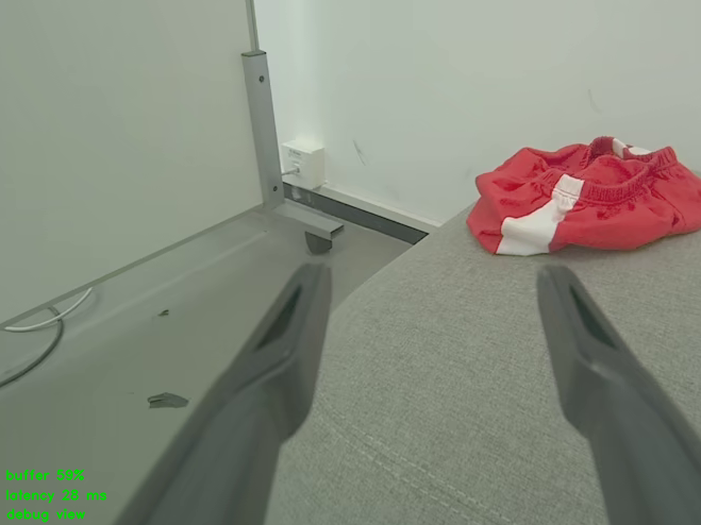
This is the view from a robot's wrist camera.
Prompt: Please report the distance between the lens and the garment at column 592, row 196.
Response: 36.0 centimeters

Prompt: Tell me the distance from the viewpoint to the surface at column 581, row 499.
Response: 22.9 centimeters

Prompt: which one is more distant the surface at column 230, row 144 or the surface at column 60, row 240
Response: the surface at column 230, row 144

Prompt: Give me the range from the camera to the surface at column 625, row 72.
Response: 66.2 centimeters

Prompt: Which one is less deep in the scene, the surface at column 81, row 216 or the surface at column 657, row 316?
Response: the surface at column 657, row 316

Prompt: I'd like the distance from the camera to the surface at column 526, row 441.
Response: 25.5 centimeters

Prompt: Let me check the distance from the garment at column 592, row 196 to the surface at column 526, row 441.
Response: 19.5 centimeters

